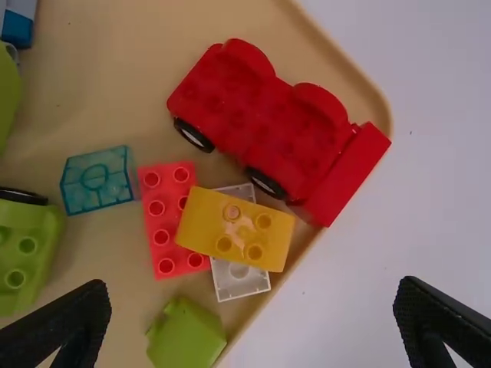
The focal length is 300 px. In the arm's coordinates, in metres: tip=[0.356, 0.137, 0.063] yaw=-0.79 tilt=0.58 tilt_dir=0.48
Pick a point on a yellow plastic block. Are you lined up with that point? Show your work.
Yellow plastic block: at (232, 229)
Going straight down, the gripper lands at: (232, 266)
Gap right in the picture ≈ 0.001 m
Gap up in the picture ≈ 0.019 m
Picture right, in the arm's axes = (cos(yaw), sin(yaw)) = (cos(-0.79), sin(-0.79)) = (0.704, -0.710)
Picture up, in the arm's axes = (-sin(yaw), cos(yaw)) = (0.710, 0.704)
Move = gap right * picture right + gap up * picture up = 0.001 * (0.704, -0.710) + 0.019 * (0.710, 0.704) = (0.014, 0.013) m
Target = tip + move = (0.356, 0.137) + (0.014, 0.013) = (0.370, 0.150) m
Distance to move = sqrt(0.014^2 + 0.013^2) = 0.019 m
Lined up (within 0.02 m)? 0.019 < 0.02, so yes
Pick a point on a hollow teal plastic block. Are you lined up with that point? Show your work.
Hollow teal plastic block: at (97, 180)
Going straight down, the gripper lands at: (232, 266)
Gap right in the picture ≈ -0.066 m
Gap up in the picture ≈ 0.043 m
Picture right, in the arm's axes = (cos(yaw), sin(yaw)) = (cos(-0.79), sin(-0.79)) = (0.704, -0.710)
Picture up, in the arm's axes = (-sin(yaw), cos(yaw)) = (0.710, 0.704)
Move = gap right * picture right + gap up * picture up = -0.066 * (0.704, -0.710) + 0.043 * (0.710, 0.704) = (-0.016, 0.077) m
Target = tip + move = (0.356, 0.137) + (-0.016, 0.077) = (0.340, 0.214) m
Distance to move = sqrt((-0.016)^2 + 0.077^2) = 0.079 m
Lined up (within 0.02 m)? 0.079 >= 0.02, so no
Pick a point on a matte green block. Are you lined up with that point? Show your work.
Matte green block: at (31, 228)
Going straight down, the gripper lands at: (232, 266)
Gap right in the picture ≈ -0.096 m
Gap up in the picture ≈ 0.020 m
Picture right, in the arm's axes = (cos(yaw), sin(yaw)) = (cos(-0.79), sin(-0.79)) = (0.704, -0.710)
Picture up, in the arm's axes = (-sin(yaw), cos(yaw)) = (0.710, 0.704)
Move = gap right * picture right + gap up * picture up = -0.096 * (0.704, -0.710) + 0.020 * (0.710, 0.704) = (-0.053, 0.082) m
Target = tip + move = (0.356, 0.137) + (-0.053, 0.082) = (0.303, 0.219) m
Distance to move = sqrt((-0.053)^2 + 0.082^2) = 0.098 m
Lined up (within 0.02 m)? 0.098 >= 0.02, so no
